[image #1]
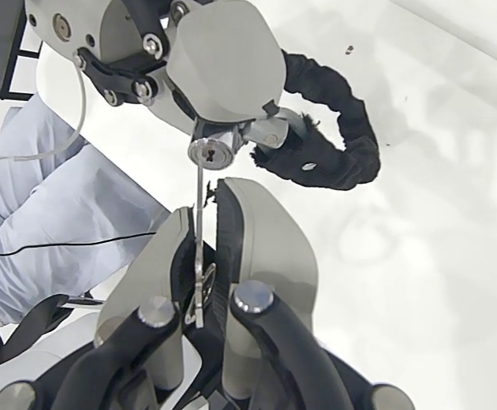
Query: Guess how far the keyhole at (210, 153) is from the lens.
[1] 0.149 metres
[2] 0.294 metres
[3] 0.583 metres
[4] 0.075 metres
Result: [1]
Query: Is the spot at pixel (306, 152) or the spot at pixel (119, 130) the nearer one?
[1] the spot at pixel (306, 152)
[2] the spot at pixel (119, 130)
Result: [1]
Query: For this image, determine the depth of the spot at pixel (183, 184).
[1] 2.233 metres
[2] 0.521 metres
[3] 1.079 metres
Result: [2]
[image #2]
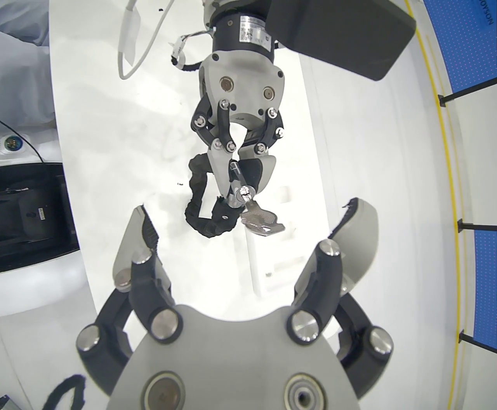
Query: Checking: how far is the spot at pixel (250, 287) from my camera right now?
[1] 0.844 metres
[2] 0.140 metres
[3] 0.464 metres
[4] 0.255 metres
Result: [3]
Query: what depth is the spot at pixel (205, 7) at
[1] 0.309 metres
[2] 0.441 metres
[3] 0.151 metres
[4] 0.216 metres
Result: [3]
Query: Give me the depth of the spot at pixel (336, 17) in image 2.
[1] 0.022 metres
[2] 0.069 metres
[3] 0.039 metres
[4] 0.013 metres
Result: [2]
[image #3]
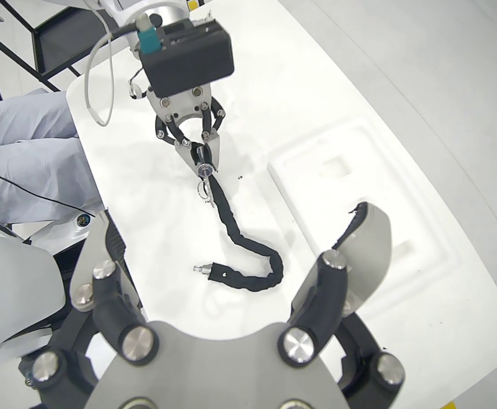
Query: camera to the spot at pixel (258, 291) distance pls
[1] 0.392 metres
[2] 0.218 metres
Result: [1]
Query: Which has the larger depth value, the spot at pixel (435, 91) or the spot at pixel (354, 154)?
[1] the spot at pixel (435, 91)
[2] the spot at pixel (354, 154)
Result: [1]
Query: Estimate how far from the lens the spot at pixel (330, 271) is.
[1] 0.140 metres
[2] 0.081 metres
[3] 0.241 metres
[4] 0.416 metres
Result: [2]
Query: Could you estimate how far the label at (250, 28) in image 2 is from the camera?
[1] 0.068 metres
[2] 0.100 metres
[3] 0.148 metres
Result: [3]
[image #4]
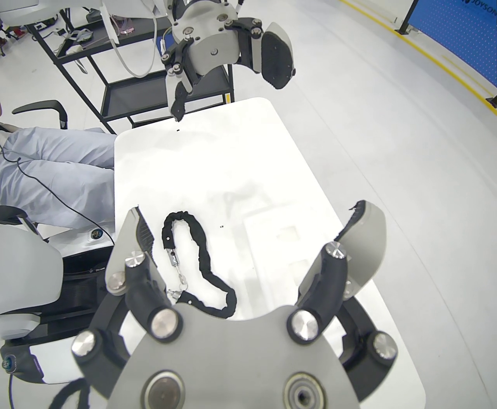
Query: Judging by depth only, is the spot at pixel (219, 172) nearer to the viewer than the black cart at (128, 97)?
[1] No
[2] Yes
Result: [2]
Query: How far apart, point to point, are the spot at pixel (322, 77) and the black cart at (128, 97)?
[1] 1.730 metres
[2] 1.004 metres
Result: [1]
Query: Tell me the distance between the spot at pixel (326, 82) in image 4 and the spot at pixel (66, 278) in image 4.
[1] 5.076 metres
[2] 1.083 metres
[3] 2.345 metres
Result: [3]
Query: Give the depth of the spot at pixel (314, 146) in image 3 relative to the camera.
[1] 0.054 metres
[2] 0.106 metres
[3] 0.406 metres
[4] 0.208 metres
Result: [3]
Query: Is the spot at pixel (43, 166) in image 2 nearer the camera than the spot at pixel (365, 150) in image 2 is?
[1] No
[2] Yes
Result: [2]
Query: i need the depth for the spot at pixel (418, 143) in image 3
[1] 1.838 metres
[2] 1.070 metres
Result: [2]
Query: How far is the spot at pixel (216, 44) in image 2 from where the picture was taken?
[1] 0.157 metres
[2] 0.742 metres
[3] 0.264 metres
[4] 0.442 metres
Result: [1]
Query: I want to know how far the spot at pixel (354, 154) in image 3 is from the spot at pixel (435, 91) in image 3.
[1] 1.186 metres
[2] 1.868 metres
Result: [1]
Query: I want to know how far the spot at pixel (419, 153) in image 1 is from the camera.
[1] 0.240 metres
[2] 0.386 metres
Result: [2]
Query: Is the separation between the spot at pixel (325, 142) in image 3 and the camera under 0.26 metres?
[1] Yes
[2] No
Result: [2]
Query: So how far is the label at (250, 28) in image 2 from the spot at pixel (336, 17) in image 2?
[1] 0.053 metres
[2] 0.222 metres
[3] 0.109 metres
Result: [3]
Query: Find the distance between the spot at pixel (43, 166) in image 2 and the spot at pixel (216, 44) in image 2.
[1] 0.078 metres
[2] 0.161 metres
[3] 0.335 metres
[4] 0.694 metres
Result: [4]
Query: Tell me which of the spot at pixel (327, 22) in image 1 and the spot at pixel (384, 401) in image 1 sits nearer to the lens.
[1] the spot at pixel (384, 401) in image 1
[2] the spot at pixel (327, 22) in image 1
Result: [1]
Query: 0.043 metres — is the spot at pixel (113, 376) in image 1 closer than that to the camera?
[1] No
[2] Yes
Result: [1]
